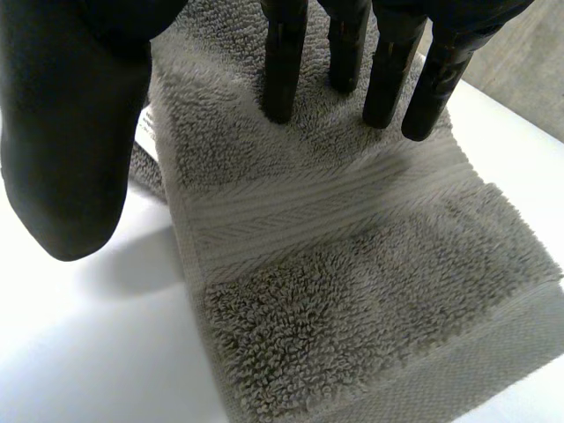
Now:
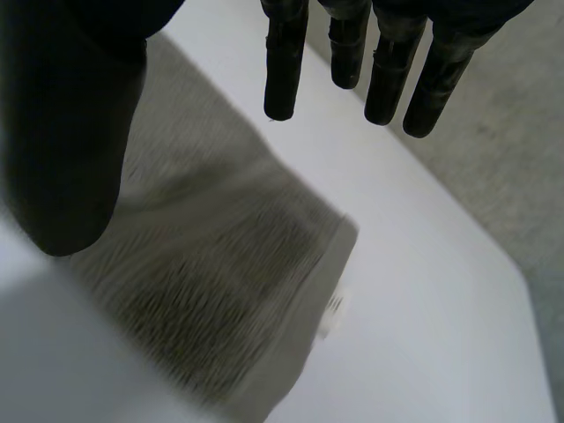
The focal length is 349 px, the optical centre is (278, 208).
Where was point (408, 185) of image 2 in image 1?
out of view
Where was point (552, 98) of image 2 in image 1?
out of view
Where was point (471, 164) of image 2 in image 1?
out of view
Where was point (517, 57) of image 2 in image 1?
out of view
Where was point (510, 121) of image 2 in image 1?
out of view
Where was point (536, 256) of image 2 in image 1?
out of view
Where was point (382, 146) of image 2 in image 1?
out of view
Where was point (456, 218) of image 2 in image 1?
out of view
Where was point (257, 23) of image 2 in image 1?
[480, 110]
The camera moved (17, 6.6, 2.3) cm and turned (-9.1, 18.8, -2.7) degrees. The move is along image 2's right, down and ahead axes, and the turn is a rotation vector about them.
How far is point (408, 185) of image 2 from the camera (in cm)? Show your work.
Same point in image 1: out of view, so can't triangulate
Depth: about 54.3 cm
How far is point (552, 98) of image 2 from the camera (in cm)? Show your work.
Same point in image 1: out of view, so can't triangulate
Depth: about 49.7 cm
